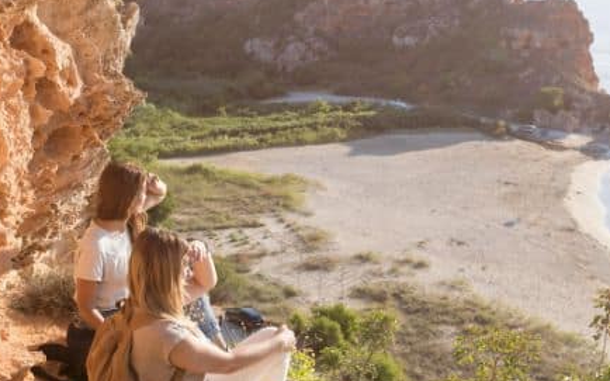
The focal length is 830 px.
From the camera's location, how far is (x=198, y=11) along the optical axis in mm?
55667

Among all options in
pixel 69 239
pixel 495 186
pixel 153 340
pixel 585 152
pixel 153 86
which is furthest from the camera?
pixel 153 86

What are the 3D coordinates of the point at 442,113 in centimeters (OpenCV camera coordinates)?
(679, -382, 4202)

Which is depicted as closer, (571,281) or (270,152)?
(571,281)

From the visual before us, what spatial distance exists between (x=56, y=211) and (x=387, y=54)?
47.0m

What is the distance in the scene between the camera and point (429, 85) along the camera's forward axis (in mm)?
48692

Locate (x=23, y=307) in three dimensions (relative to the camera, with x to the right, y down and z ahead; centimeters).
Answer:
(-225, 93, 654)

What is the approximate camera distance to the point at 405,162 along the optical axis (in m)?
33.8

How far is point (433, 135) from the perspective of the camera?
128 feet

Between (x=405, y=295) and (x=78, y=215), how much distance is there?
11.9m

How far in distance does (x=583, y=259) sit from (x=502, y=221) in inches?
147

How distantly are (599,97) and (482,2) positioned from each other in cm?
1114

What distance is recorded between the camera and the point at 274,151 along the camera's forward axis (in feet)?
113

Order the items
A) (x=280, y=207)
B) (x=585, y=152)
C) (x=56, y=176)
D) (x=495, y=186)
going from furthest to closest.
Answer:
(x=585, y=152) > (x=495, y=186) > (x=280, y=207) > (x=56, y=176)

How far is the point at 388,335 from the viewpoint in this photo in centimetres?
889

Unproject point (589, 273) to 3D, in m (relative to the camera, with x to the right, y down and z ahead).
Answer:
(7.29, 2.14, 21.63)

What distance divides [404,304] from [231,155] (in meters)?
16.5

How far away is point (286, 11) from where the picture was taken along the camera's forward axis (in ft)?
179

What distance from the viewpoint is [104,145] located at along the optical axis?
23.8 ft

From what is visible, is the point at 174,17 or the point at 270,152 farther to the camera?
the point at 174,17

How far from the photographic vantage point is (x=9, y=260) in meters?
5.00

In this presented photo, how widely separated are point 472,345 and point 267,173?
23602 mm

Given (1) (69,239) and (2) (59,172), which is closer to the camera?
(2) (59,172)
